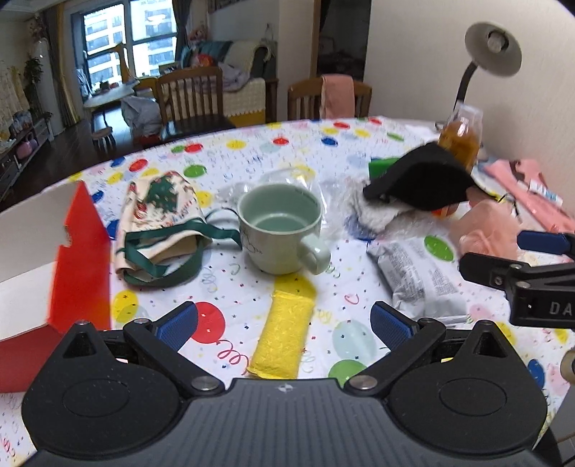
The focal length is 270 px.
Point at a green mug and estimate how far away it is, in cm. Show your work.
Location: (280, 216)
Opposite edges: (274, 183), (290, 272)
Span in pixels = √((290 - 274)² + (272 - 183)²) = 90 px
Physical span ≈ 10.0 cm
Depth = focal length × physical span / span in pixels = 270 × 10.0 / 90 = 30.0 cm
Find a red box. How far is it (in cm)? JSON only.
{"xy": [54, 240], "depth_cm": 27.5}
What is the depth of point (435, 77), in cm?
74.5
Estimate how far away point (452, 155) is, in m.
0.293
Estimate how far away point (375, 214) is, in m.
0.336
